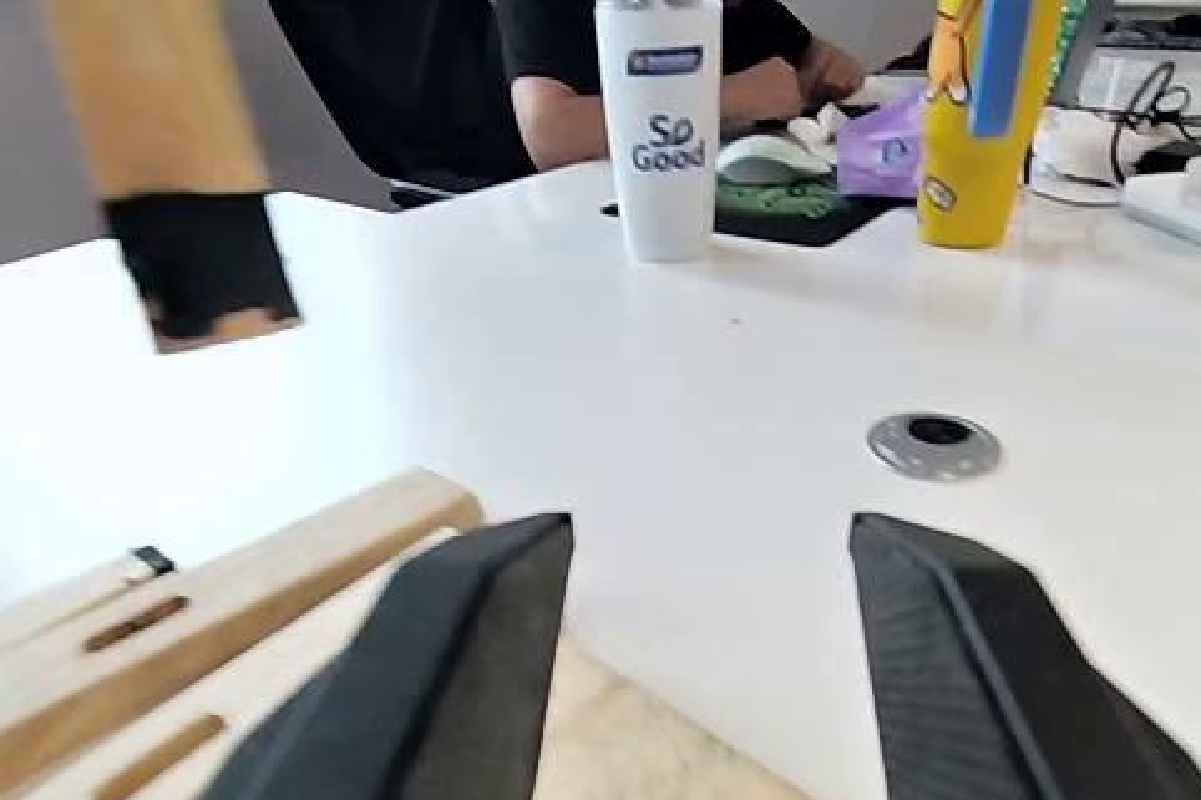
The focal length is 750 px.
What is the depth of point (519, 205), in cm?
74.8
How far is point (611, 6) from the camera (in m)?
0.507
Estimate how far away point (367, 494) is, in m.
0.290
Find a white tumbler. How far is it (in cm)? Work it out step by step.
Location: (659, 46)
Opposite edges: (609, 127), (718, 127)
Size in the image = 718 - 609 = 109 px
True size ≈ 7.9 cm
Distance from the camera = focal length * true size / size in the image = 750 * 7.9 / 109 = 54.4 cm
